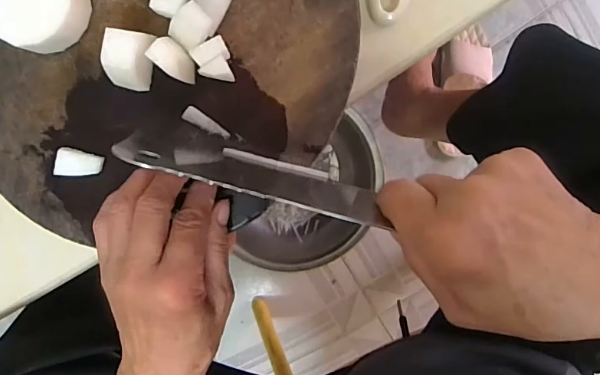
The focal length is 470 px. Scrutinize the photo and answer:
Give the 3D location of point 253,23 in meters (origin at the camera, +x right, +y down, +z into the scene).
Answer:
(-0.029, -0.103, 0.285)

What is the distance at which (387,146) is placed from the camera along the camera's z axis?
80.2 cm

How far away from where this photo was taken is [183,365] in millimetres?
260

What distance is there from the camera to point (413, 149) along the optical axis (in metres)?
0.822

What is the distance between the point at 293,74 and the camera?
29.1cm

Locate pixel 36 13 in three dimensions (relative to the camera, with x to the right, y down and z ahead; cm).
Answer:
(-16.4, -10.4, 24.6)

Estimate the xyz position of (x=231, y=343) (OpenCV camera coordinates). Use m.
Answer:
(-0.125, 0.303, 0.869)

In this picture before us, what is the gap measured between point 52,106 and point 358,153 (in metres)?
0.532

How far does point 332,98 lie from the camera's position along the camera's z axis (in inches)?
11.50

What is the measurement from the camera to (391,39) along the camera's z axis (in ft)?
1.057

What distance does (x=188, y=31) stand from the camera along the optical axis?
26.0cm

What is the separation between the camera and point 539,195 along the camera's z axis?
18.3 cm

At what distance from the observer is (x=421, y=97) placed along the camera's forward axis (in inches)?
22.58
